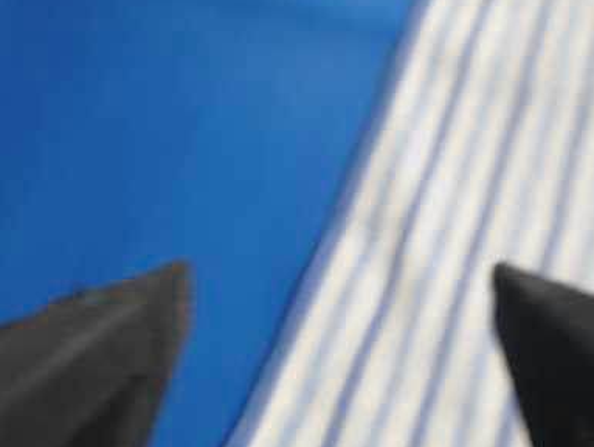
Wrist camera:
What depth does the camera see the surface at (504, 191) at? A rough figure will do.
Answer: Around 40 centimeters.
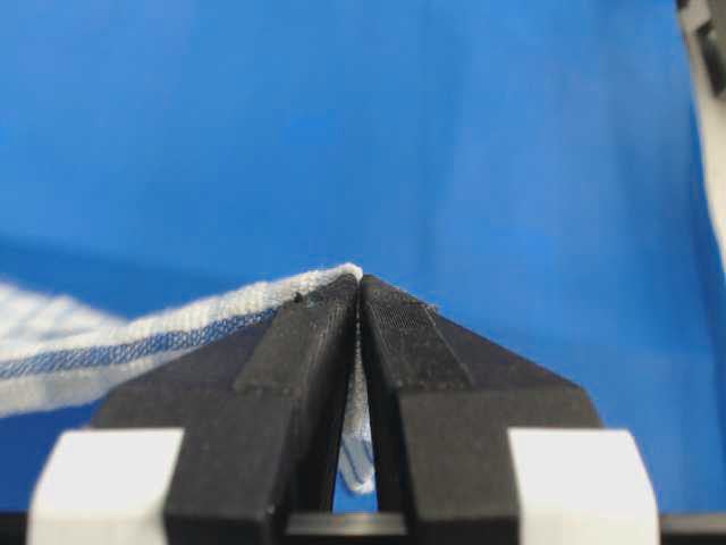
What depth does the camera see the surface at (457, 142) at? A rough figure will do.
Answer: Around 42 centimeters.
